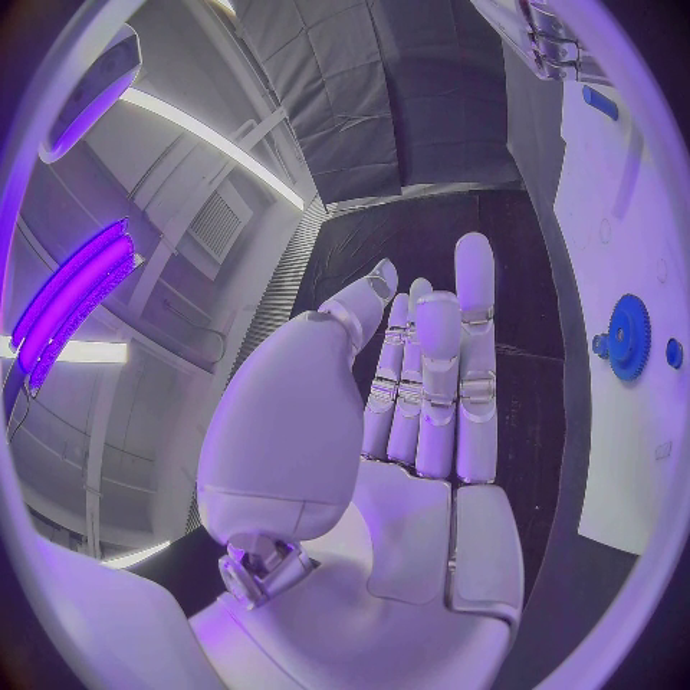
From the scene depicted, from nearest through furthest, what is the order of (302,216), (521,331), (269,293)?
(521,331) < (269,293) < (302,216)

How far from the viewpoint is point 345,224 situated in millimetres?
1253

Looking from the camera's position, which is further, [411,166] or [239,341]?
[239,341]

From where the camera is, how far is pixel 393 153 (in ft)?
3.203

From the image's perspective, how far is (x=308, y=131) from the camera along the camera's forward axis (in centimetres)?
100.8

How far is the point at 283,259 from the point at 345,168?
72.0cm

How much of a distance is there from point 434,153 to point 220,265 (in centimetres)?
176.2

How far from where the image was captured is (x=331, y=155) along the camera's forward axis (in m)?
1.104

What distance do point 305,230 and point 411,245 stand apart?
0.925 metres

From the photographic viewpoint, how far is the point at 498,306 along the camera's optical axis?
657 millimetres

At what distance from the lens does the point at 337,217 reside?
134.3 centimetres

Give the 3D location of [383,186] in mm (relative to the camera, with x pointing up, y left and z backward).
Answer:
(885, -240, -1157)

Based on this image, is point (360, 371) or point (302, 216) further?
point (302, 216)

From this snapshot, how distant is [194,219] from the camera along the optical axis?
1.131 metres

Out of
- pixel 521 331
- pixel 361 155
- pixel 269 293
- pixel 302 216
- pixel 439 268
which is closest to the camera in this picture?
pixel 521 331

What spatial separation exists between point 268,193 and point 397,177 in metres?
1.309

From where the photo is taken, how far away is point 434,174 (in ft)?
3.471

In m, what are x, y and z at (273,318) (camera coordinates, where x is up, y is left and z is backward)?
(0.143, 0.475, -1.183)

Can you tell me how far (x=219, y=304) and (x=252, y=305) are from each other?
280 millimetres

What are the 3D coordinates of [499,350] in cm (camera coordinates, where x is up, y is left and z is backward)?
(-1.1, -57.6, -60.9)

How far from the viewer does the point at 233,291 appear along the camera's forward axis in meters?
1.429

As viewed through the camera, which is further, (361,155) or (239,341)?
(239,341)

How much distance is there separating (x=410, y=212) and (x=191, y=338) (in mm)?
1714
